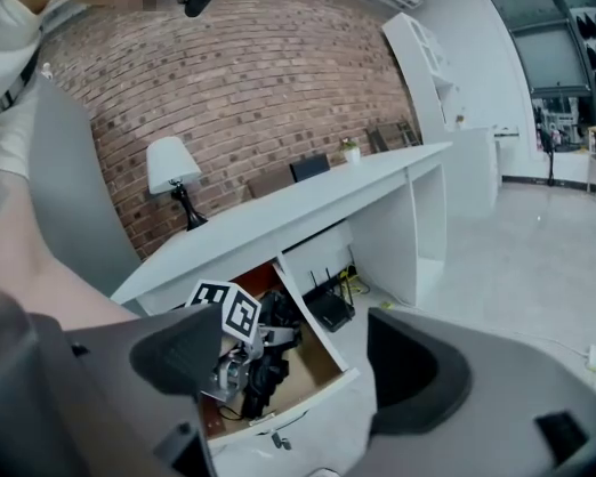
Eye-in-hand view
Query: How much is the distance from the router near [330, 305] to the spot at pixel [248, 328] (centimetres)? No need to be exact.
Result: 84 centimetres
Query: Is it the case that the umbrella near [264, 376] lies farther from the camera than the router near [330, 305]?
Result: no
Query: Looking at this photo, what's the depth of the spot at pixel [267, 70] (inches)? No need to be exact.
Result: 27 inches
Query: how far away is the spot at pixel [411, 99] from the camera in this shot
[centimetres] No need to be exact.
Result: 118 centimetres
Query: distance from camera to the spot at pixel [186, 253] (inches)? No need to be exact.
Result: 13 inches
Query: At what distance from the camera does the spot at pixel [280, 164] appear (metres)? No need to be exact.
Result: 0.85 metres
